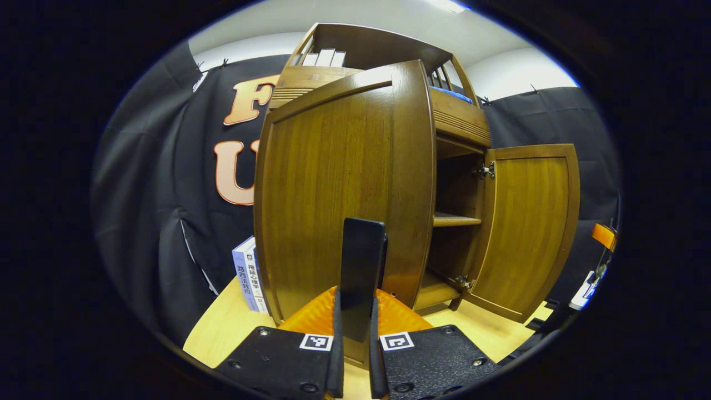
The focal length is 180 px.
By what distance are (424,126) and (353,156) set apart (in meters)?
0.073

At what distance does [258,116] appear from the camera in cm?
60.6

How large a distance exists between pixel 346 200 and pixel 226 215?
29.64 inches

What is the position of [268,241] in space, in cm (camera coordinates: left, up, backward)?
(14.8, -7.7, -27.2)

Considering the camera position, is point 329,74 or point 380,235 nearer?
point 380,235

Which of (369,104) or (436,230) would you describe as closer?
(369,104)

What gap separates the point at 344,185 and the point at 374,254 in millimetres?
88

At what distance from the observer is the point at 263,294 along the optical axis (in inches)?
16.04

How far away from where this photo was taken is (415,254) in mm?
126

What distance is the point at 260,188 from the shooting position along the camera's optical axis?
27.4cm

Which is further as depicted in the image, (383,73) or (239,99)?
(239,99)

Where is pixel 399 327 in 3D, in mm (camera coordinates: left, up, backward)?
(-25, -79, -73)

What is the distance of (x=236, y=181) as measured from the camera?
635 mm

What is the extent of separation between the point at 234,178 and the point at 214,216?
0.803 feet

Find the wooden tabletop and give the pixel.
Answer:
(222, 328)

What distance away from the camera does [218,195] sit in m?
0.630

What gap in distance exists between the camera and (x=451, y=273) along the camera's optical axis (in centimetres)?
49.5

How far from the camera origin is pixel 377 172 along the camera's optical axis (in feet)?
0.500
